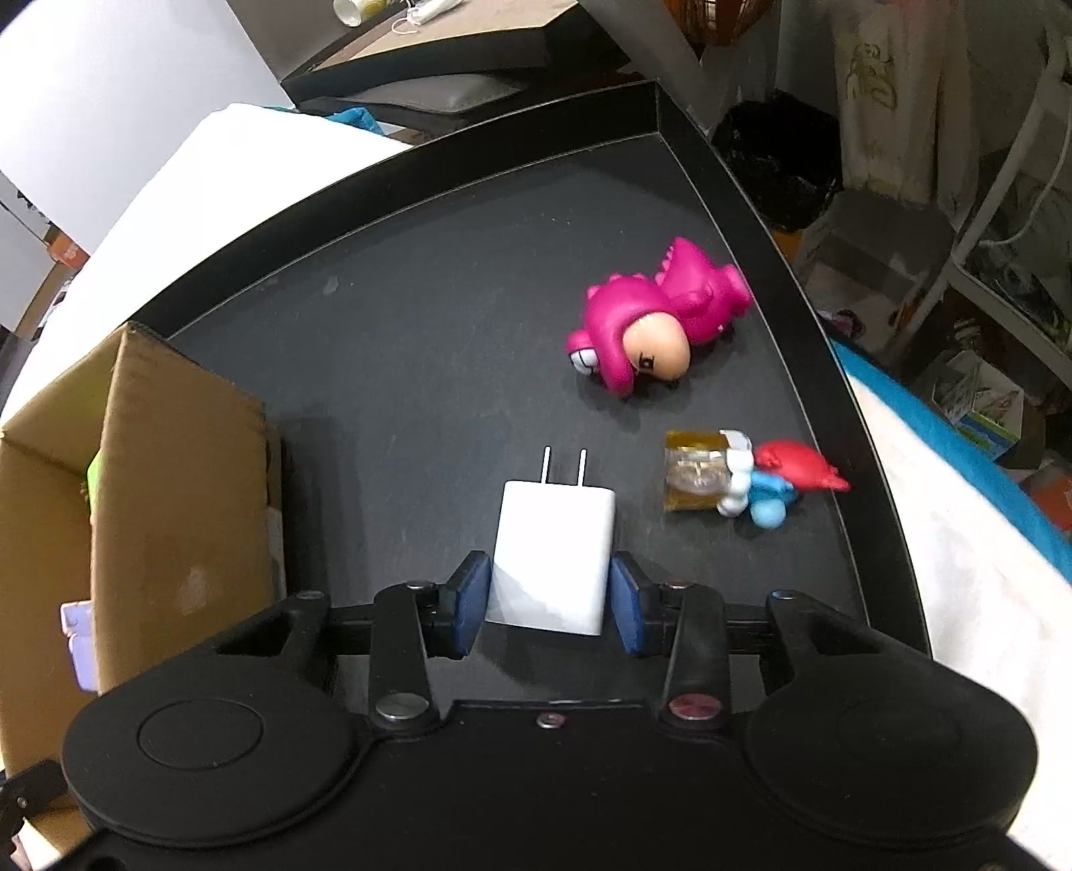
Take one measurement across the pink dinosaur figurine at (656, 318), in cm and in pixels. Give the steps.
Actual span ≈ 3.5 cm
Edges: (632, 276), (686, 370)
Span in pixels = √((686 - 632)² + (370 - 276)²) = 108 px
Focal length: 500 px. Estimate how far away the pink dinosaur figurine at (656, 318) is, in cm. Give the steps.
Distance from the camera = focal length · actual span / span in pixels = 500 · 3.5 / 108 = 16.2 cm
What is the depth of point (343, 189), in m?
0.203
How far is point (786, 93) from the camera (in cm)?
45.7
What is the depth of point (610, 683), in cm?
14.5
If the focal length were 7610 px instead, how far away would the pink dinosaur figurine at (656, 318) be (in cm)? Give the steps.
Distance from the camera = focal length · actual span / span in pixels = 7610 · 3.5 / 108 = 246.6 cm
